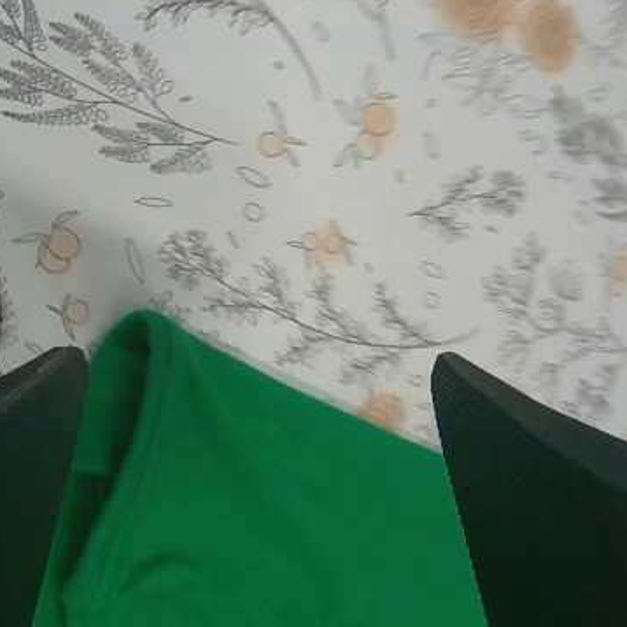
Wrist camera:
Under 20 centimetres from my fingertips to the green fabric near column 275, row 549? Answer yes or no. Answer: Yes.
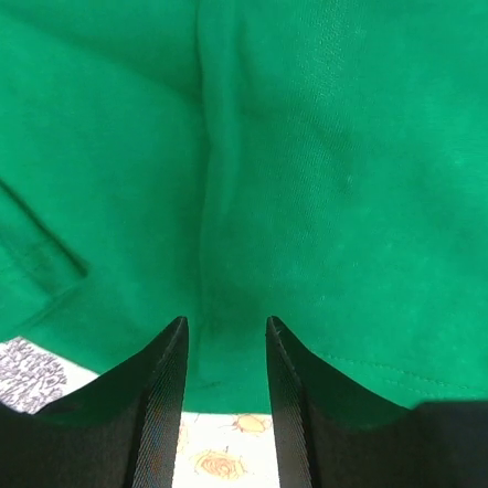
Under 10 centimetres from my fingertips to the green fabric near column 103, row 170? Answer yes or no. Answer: Yes.
